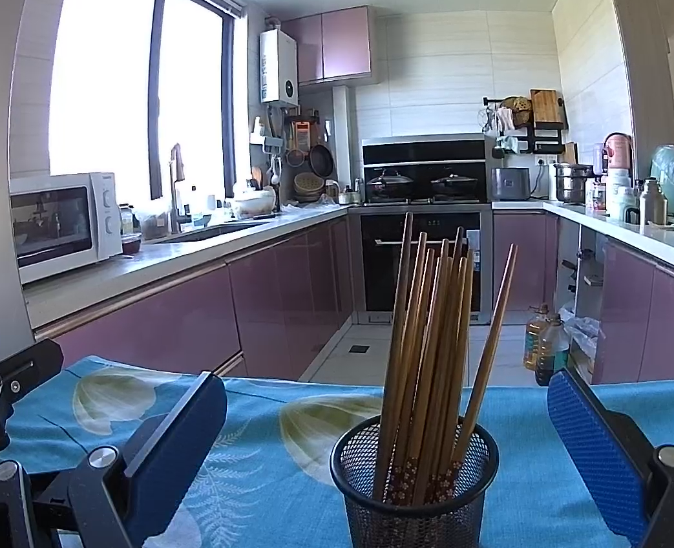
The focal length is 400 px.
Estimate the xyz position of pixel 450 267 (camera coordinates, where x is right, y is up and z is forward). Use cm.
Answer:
(7.1, 0.4, 24.5)

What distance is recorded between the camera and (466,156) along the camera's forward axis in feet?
8.384

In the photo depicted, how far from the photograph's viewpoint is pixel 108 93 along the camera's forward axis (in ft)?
4.644

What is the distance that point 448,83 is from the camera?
259.8cm

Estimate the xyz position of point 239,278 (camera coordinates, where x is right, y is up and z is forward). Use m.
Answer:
(-0.332, -0.017, 1.321)

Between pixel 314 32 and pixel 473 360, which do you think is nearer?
pixel 473 360

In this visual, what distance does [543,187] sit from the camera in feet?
8.176

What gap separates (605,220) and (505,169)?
121.5cm

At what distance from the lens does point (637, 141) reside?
1309 mm

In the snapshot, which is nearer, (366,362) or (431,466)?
(431,466)

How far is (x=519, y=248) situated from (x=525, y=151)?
0.815 metres

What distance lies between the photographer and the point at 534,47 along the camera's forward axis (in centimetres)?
233.1

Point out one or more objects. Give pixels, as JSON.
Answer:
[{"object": "black mesh cup", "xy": [415, 516]}]

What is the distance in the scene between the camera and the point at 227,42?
2234 millimetres

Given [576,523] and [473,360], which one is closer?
[576,523]

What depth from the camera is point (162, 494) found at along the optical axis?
74 mm

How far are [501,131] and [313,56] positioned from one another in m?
1.471

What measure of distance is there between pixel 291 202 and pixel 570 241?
1.858m
